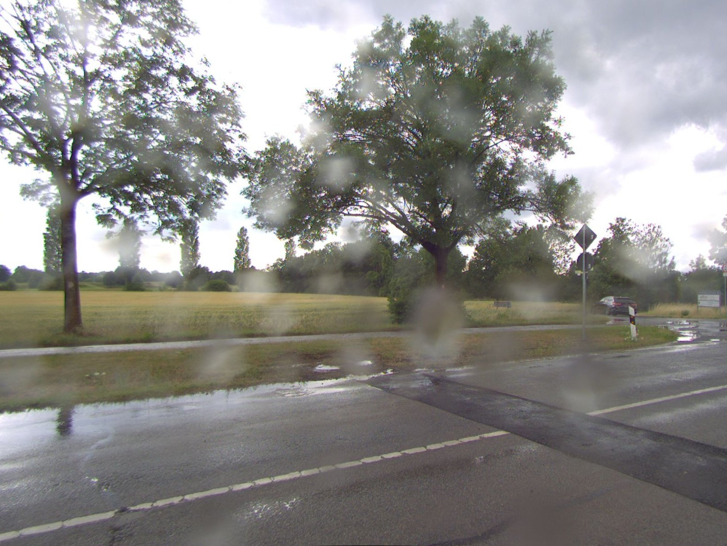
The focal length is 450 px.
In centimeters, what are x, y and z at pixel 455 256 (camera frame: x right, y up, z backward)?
(1578, 270, -7639)

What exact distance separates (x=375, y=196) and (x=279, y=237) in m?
6.90

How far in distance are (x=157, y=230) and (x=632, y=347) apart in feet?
52.4

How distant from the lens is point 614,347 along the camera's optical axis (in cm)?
1128

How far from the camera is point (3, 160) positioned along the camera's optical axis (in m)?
10.4

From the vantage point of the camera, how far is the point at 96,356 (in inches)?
365

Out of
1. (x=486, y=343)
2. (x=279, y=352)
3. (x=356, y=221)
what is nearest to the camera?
(x=279, y=352)

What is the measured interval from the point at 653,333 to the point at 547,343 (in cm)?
436

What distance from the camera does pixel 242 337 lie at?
13282mm

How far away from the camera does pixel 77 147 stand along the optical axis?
453 inches

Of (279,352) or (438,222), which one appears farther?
(438,222)

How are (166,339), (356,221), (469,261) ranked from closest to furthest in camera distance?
(166,339) → (356,221) → (469,261)

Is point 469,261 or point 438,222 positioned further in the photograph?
point 469,261

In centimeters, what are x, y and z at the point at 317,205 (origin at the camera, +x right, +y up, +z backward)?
(-177, 246, -1721)

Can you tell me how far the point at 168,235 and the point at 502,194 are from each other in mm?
14322

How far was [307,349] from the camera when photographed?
34.2 feet

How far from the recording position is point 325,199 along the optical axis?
18088 millimetres

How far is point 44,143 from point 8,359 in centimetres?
509

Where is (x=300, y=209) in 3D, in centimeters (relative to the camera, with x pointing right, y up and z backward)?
(-237, 229, -1679)

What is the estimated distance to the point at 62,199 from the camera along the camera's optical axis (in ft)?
45.5

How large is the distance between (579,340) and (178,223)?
13.8 metres

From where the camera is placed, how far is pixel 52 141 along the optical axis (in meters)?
11.1
